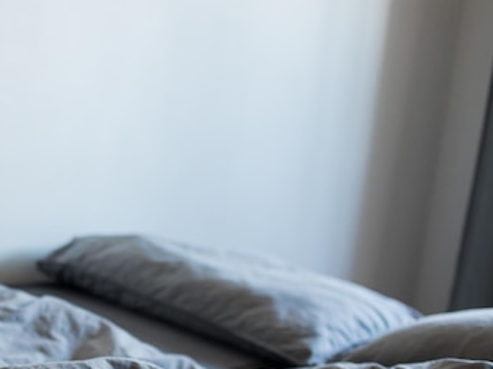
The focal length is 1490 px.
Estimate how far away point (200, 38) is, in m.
2.926
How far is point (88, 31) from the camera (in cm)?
272.7
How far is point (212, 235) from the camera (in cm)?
313.8
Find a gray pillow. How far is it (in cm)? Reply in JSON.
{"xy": [231, 296], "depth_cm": 235.7}
